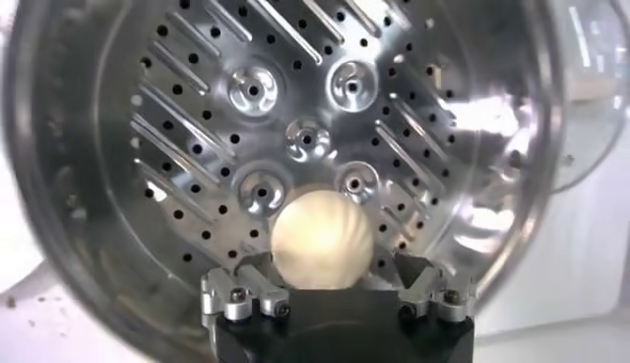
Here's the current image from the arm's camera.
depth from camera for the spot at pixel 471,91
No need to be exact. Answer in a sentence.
That's 0.27 meters.
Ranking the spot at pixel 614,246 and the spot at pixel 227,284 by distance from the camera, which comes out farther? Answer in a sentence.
The spot at pixel 614,246 lies farther out.
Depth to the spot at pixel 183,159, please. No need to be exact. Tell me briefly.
Estimated at 0.25 meters.
